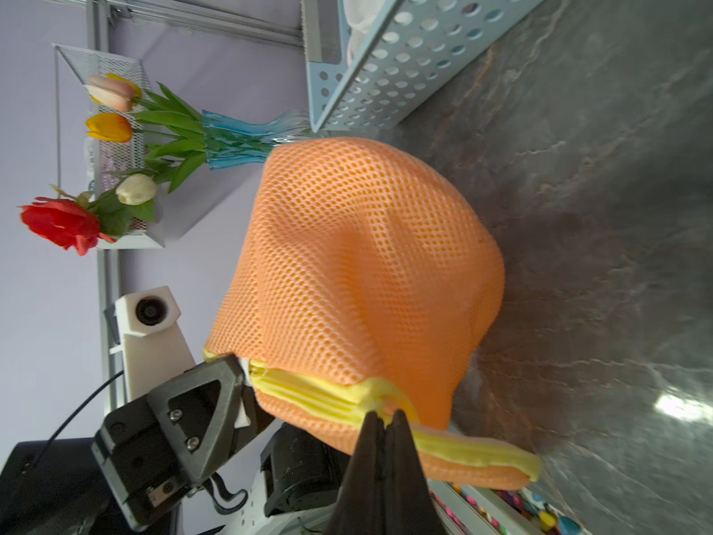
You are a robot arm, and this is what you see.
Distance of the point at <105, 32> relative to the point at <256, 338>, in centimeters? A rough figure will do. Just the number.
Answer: 76
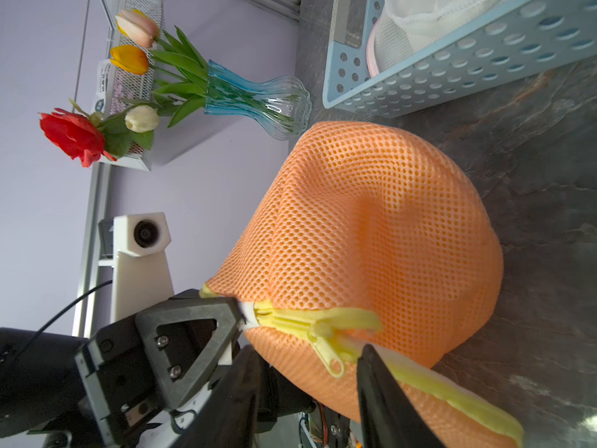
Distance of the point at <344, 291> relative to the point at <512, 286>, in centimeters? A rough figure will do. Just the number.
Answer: 13
